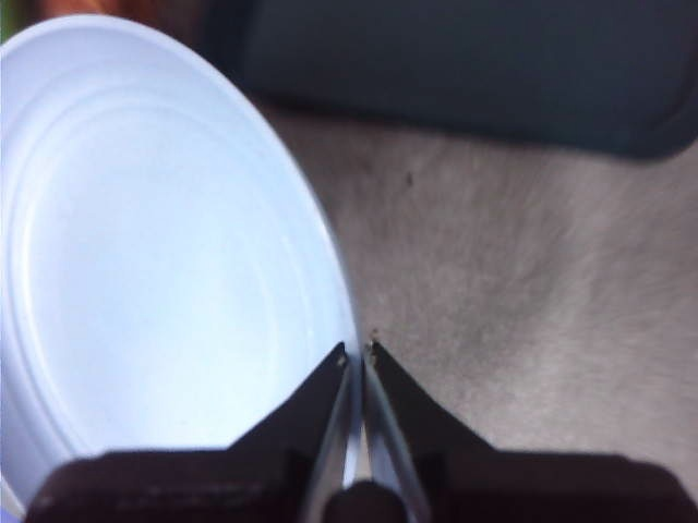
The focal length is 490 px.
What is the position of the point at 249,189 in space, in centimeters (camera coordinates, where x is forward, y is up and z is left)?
(15.1, 2.2, 3.3)

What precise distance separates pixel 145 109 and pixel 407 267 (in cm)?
13.9

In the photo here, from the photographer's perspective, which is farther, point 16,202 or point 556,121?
point 556,121

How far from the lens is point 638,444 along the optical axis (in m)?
0.205

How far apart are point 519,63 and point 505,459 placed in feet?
0.707

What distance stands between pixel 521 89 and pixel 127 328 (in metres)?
0.198

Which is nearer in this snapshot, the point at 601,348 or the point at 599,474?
the point at 599,474

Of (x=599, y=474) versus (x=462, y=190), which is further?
(x=462, y=190)

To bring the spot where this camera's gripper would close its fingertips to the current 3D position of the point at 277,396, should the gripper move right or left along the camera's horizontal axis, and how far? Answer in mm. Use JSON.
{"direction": "left", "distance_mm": 26}

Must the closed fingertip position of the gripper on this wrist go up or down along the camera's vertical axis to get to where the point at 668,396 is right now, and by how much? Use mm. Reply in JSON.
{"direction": "down", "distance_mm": 30}

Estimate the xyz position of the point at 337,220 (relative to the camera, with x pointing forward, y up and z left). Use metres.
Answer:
(0.263, 0.021, 0.011)

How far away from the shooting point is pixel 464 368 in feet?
0.763

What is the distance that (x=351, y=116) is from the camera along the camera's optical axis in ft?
0.859

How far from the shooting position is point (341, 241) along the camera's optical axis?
262 mm

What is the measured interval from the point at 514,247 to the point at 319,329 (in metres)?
0.119

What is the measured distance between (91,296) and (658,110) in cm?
24.1

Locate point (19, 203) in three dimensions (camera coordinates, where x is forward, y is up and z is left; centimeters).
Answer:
(18.9, 2.2, 13.0)

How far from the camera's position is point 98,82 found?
15.7cm

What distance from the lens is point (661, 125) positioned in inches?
8.09

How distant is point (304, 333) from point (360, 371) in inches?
1.48

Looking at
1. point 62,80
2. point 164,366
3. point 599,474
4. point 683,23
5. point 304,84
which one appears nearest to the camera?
point 599,474

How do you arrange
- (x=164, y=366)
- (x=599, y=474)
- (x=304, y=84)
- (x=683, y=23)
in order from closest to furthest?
(x=599, y=474) < (x=164, y=366) < (x=683, y=23) < (x=304, y=84)

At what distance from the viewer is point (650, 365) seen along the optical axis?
0.674 ft

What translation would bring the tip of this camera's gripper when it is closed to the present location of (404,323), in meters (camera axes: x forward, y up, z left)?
(0.111, -0.006, -0.023)

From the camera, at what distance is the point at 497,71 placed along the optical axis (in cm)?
23.4

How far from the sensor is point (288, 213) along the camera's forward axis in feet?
0.481

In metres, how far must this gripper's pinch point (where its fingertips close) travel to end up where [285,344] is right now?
0.033
